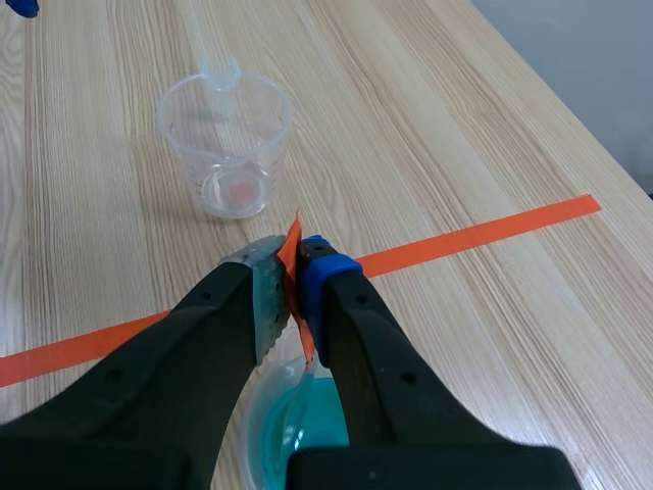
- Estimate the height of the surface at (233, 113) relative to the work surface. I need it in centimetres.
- 2.0 cm
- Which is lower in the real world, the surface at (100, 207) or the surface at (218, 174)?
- the surface at (100, 207)
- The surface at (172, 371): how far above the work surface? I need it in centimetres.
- 21.8 cm
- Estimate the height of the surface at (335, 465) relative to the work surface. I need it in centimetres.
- 24.2 cm
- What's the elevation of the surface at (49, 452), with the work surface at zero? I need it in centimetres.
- 23.8 cm
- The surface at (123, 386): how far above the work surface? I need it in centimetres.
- 22.4 cm
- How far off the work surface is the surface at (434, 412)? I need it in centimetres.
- 23.0 cm
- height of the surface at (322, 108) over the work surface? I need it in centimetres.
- 0.0 cm
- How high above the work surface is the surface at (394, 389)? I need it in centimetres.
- 22.6 cm
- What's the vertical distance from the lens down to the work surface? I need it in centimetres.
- 29.1 cm
